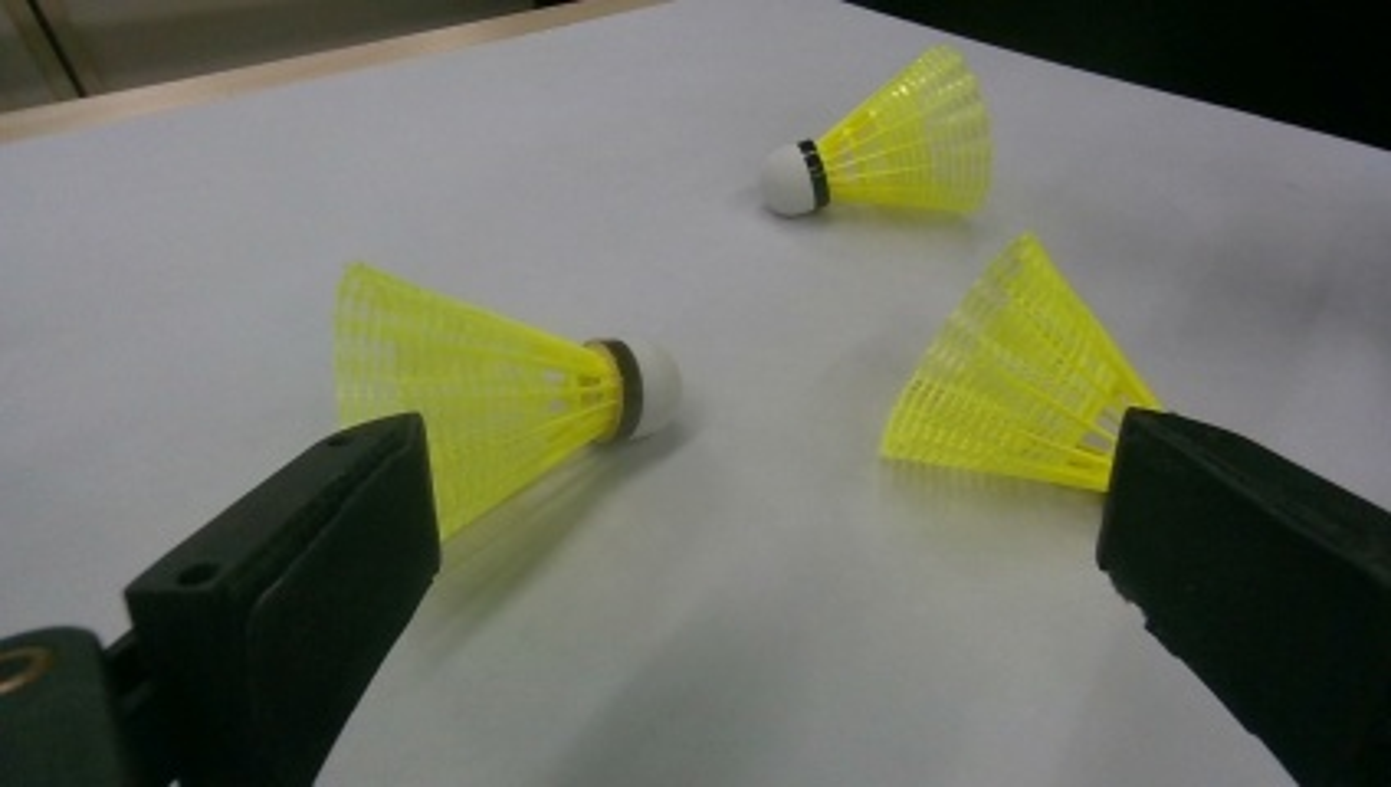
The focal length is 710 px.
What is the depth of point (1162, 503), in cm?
8.1
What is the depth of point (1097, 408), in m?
0.167
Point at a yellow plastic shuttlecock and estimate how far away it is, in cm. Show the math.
Location: (523, 395)
Edges: (457, 529), (514, 320)
Apparent size = √((514 - 457)² + (529 - 320)²) = 217 px
Physical size ≈ 4.7 cm
Distance from the camera = focal length · physical size / apparent size = 710 · 4.7 / 217 = 15.4 cm
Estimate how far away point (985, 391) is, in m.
0.174
